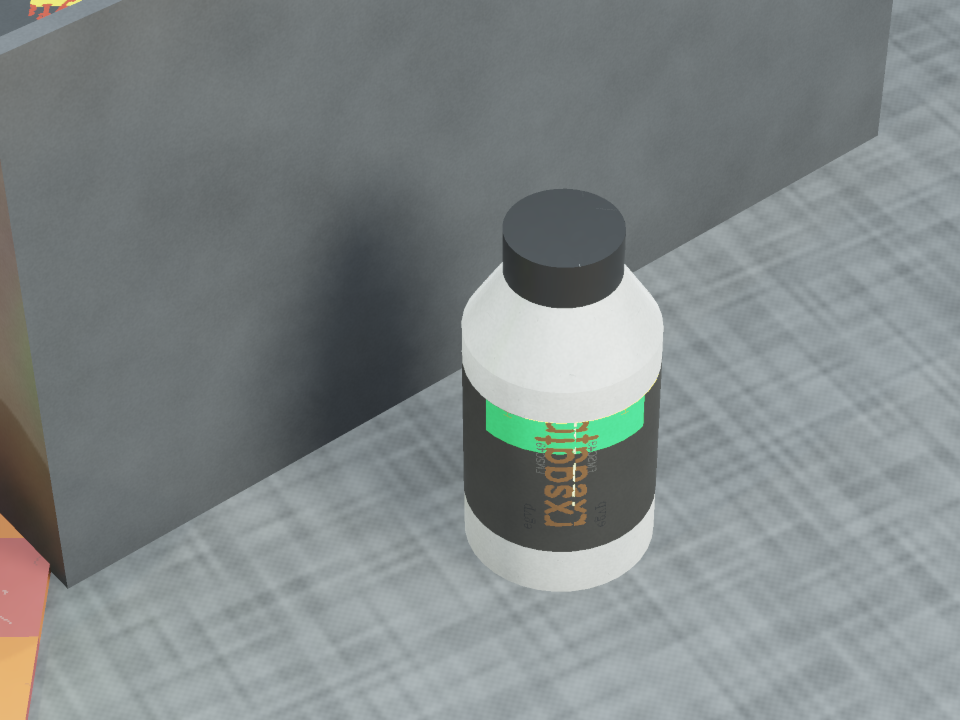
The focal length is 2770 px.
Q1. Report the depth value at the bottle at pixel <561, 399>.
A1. around 67.6cm

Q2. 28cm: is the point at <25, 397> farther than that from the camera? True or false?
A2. true

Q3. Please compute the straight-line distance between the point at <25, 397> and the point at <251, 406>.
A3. around 7.1cm

